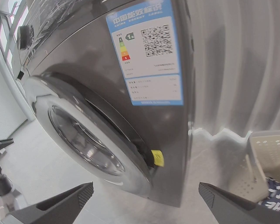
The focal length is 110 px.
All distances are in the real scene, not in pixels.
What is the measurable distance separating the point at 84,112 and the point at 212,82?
2.253ft

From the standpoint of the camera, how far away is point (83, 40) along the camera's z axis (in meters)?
0.122

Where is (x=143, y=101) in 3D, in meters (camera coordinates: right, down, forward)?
(0.004, -0.013, 0.143)

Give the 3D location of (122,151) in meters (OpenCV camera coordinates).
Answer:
(-0.026, 0.055, 0.154)

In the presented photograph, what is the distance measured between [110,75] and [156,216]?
0.652 m

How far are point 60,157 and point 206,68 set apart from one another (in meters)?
1.478

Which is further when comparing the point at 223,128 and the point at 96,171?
the point at 223,128

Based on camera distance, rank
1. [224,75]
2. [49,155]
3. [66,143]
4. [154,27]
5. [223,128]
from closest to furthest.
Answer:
[154,27]
[66,143]
[224,75]
[223,128]
[49,155]

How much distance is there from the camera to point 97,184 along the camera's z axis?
661mm

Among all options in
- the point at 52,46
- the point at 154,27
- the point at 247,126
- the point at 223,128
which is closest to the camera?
the point at 154,27

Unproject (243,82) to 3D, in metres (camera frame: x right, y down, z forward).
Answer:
(0.607, -0.200, 0.523)

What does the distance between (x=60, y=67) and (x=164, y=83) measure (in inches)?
6.80

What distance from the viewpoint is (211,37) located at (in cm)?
47.0

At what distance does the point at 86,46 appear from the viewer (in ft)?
0.411

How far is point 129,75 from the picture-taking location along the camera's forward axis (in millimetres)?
129

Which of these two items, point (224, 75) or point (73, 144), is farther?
point (224, 75)

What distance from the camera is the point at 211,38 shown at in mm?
472

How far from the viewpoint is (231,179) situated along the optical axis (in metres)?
0.436

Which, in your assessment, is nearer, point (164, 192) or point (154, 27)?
point (154, 27)

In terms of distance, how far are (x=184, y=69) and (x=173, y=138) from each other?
0.096 meters

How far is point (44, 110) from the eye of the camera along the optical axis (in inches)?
11.31

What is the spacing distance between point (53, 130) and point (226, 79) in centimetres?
83.2

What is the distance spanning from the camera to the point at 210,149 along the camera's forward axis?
680 millimetres
